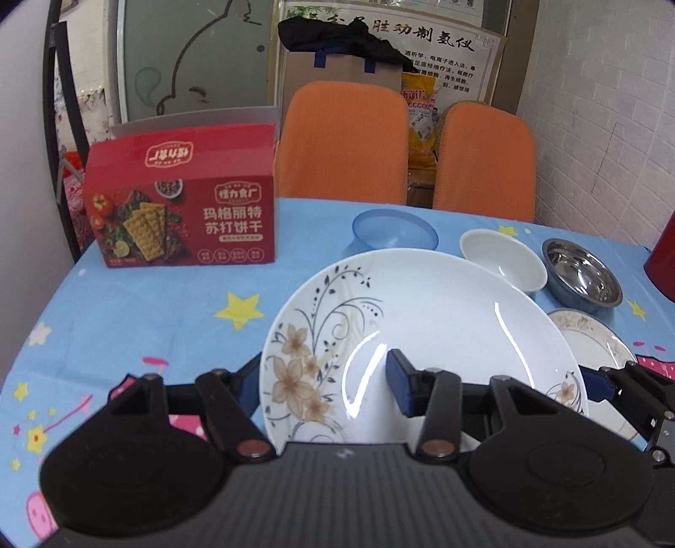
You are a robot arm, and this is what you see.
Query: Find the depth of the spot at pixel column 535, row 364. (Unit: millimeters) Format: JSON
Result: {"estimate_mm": 162}
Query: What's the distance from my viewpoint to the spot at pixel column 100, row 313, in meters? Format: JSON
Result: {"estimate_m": 0.261}
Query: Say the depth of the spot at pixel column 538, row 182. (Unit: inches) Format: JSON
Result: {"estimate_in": 41.1}
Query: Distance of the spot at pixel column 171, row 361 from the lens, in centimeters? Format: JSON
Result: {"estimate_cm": 23.9}
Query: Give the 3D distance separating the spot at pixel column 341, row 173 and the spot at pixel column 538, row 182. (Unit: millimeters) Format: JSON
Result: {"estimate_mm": 802}
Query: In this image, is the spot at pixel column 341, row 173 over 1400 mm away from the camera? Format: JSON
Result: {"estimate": false}
